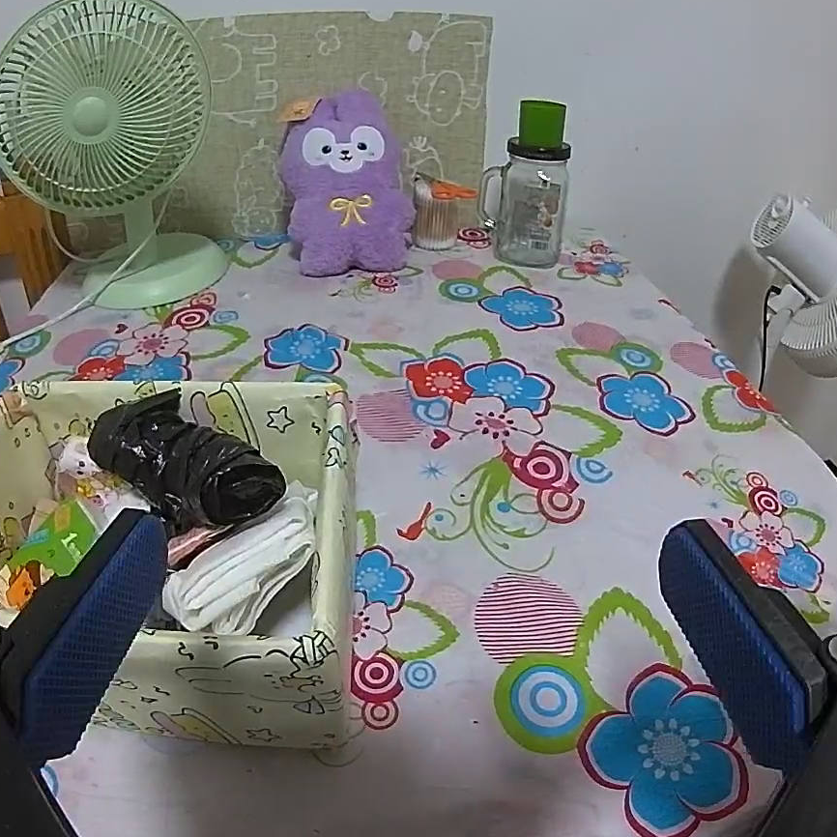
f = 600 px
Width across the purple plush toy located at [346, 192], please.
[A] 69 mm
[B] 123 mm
[B] 123 mm
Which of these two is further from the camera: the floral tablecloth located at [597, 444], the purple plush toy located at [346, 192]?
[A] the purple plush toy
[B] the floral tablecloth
[A] the purple plush toy
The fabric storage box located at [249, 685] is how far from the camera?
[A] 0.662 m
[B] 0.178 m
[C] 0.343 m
[B] 0.178 m
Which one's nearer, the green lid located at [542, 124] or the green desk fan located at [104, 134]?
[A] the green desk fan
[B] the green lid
[A] the green desk fan
